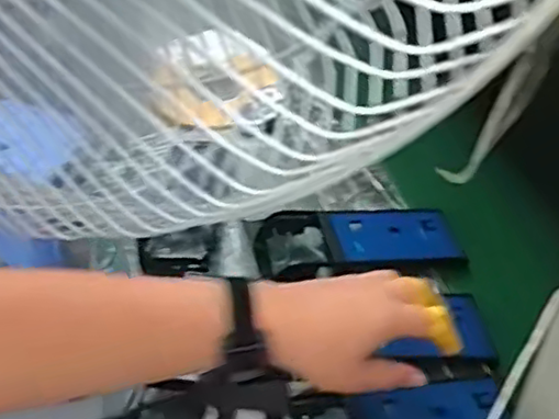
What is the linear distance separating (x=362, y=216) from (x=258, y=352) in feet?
1.055

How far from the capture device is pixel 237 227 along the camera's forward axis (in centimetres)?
79.7

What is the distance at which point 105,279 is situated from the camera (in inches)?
18.65

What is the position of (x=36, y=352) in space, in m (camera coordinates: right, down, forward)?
(-0.150, 0.089, 0.450)

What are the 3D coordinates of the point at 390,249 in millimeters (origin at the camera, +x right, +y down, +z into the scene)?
(116, 42, 762)

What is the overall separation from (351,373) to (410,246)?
27.8 cm

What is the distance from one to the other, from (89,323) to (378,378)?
206 millimetres

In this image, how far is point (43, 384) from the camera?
1.522ft

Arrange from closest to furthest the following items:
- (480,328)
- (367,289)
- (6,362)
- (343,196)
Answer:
1. (6,362)
2. (367,289)
3. (480,328)
4. (343,196)

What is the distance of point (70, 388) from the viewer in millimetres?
474

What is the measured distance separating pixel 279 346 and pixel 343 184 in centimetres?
37.4

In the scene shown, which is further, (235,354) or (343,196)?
(343,196)

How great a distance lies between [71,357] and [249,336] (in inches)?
4.50

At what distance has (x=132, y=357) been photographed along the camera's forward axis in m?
0.473

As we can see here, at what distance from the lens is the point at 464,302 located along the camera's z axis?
0.712 m

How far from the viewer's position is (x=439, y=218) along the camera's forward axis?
77.3cm

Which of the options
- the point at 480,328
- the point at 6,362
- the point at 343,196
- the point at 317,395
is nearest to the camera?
the point at 6,362

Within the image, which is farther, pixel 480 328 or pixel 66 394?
pixel 480 328

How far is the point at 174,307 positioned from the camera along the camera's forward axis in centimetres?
47.4

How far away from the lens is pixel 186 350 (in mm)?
478

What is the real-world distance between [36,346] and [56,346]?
12 millimetres

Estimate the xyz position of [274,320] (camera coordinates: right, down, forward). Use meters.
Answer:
(-0.004, 0.074, 0.484)
